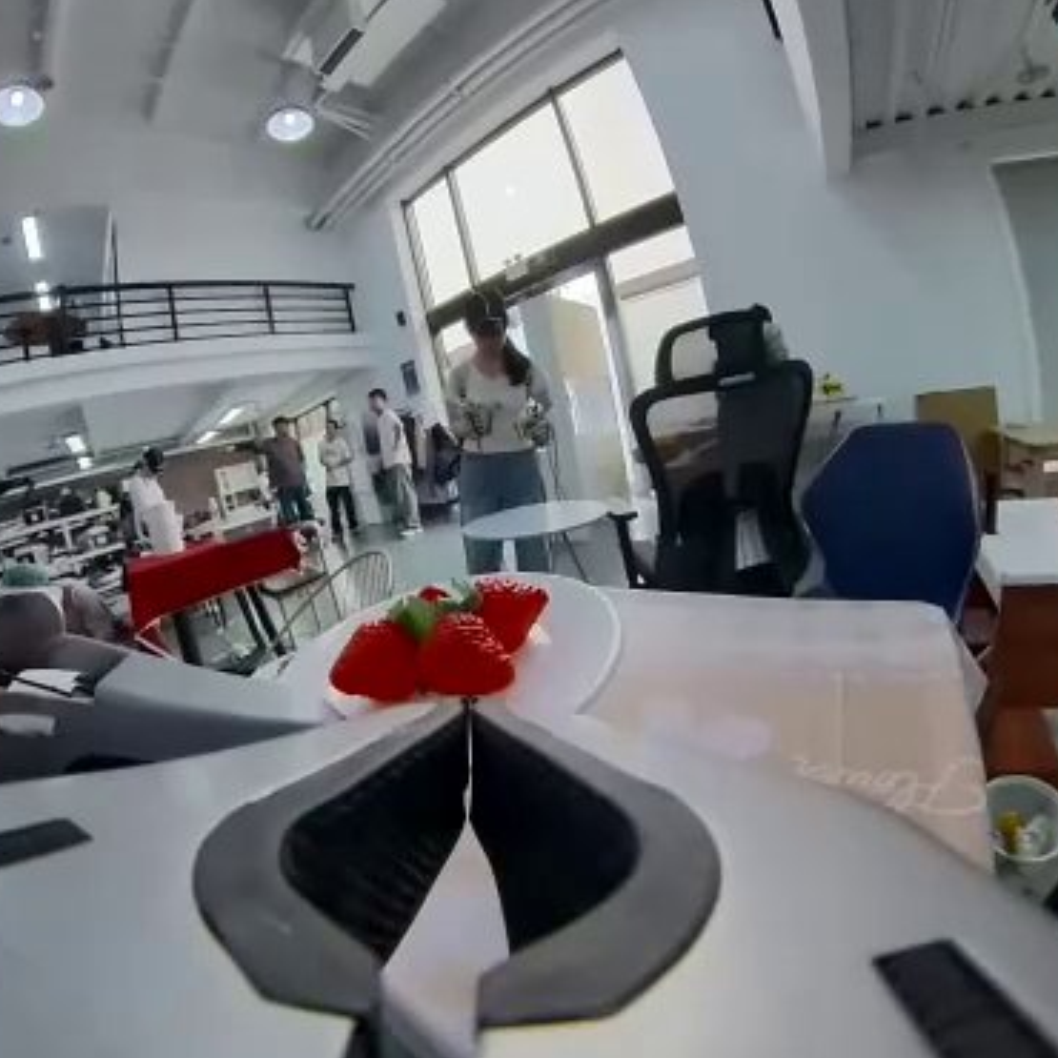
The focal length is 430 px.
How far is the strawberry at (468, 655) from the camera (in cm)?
14.5
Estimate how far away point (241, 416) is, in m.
5.691
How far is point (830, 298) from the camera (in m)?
2.423
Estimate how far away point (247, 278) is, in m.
4.984
